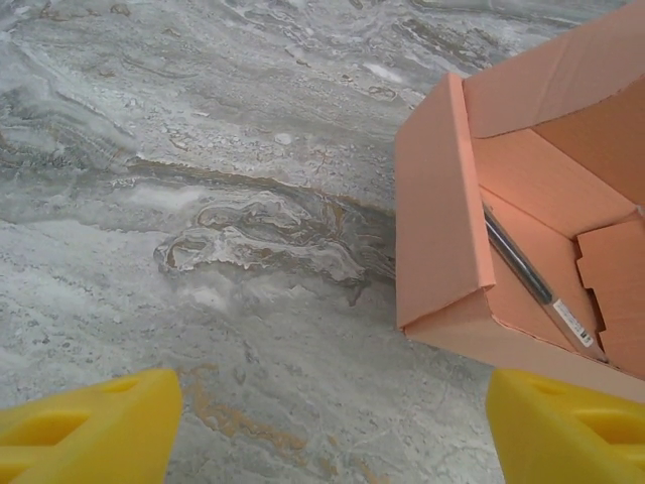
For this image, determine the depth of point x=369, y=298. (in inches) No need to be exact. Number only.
8
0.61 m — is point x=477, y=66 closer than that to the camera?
Yes
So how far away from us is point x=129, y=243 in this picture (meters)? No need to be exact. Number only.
0.19
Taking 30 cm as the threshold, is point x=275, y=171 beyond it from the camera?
No
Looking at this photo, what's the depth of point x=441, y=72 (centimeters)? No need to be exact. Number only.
33
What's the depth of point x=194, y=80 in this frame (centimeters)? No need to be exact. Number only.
26
